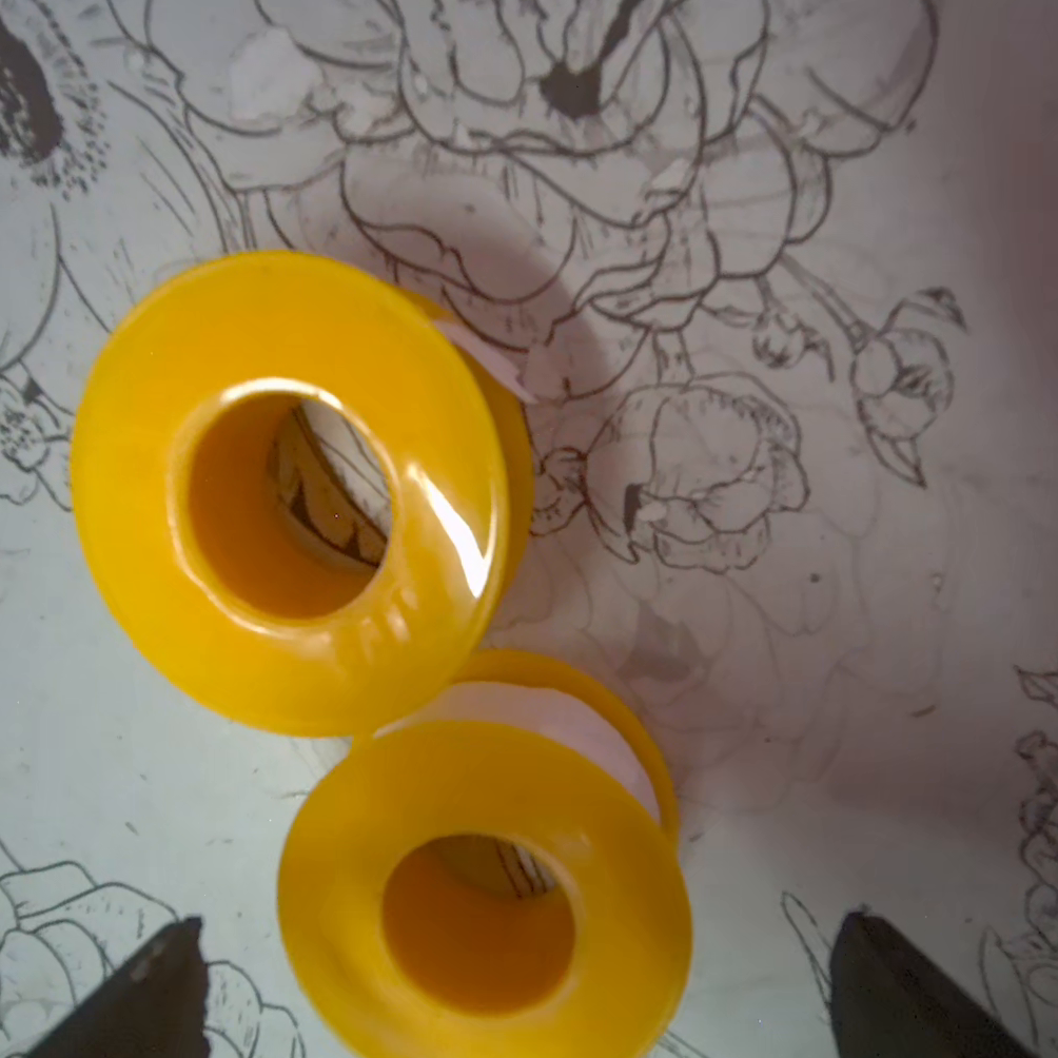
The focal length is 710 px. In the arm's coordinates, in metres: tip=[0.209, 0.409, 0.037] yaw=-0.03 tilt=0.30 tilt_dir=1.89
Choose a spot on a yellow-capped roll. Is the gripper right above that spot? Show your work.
Yellow-capped roll: at (506, 996)
Spot straight below the gripper: (541, 846)
Error right in the image ≈ -0.004 m
Error up in the image ≈ -0.009 m
Image right, in the arm's axes = (cos(yaw), sin(yaw)) = (cos(-0.03), sin(-0.03)) = (1.000, -0.030)
Image up, in the arm's axes = (-sin(yaw), cos(yaw)) = (0.030, 1.000)
Move = error right × image right + error up × image up = -0.004 × (1.000, -0.030) + (-0.009) × (0.030, 1.000) = (-0.004, -0.009) m
New position = tip + move = (0.209, 0.409) + (-0.004, -0.009) = (0.205, 0.400) m
Length of the move = √((-0.004)² + (-0.009)²) = 0.010 m
Lined up (within 0.02 m)? 0.010 < 0.02, so yes
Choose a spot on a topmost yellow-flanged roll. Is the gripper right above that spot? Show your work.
Topmost yellow-flanged roll: at (309, 644)
Spot straight below the gripper: (541, 846)
Error right in the image ≈ -0.030 m
Error up in the image ≈ 0.039 m
Image right, in the arm's axes = (cos(yaw), sin(yaw)) = (cos(-0.03), sin(-0.03)) = (1.000, -0.030)
Image up, in the arm's axes = (-sin(yaw), cos(yaw)) = (0.030, 1.000)
Move = error right × image right + error up × image up = -0.030 × (1.000, -0.030) + 0.039 × (0.030, 1.000) = (-0.029, 0.040) m
New position = tip + move = (0.209, 0.409) + (-0.029, 0.040) = (0.180, 0.449) m
Length of the move = √((-0.029)² + 0.040²) = 0.049 m
Lined up (within 0.02 m)? 0.049 ≥ 0.02, so no
